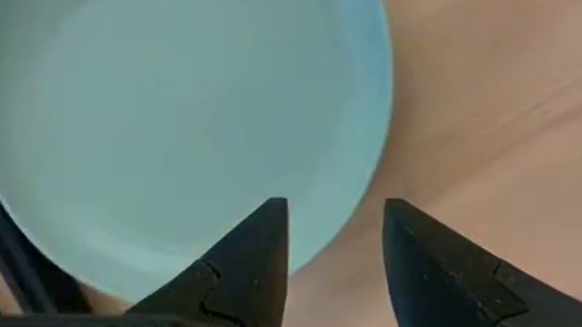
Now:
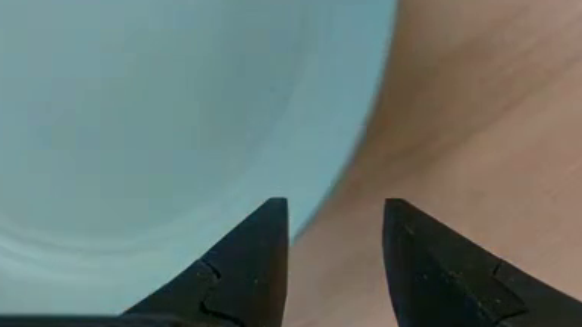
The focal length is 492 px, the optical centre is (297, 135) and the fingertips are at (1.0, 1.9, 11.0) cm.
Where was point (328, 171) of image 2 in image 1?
[348, 203]
